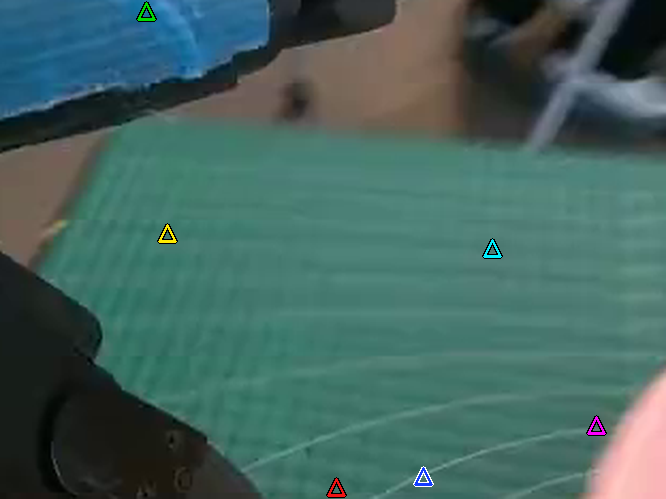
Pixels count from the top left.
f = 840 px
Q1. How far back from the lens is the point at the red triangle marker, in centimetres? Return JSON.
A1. {"answer_cm": 30.4}

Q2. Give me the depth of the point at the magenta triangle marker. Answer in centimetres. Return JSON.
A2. {"answer_cm": 31.9}

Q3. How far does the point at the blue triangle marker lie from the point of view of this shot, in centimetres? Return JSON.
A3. {"answer_cm": 30.6}

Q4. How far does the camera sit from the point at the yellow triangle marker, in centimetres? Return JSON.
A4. {"answer_cm": 39.5}

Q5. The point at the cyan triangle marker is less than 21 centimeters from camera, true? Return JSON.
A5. {"answer": false}

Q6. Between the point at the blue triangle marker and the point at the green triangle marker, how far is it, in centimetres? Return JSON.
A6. {"answer_cm": 26.4}

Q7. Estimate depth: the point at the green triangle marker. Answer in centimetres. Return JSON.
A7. {"answer_cm": 6.7}

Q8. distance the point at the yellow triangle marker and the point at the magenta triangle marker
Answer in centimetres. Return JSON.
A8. {"answer_cm": 20.7}

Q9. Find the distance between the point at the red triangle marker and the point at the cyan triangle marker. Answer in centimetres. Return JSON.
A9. {"answer_cm": 13.7}

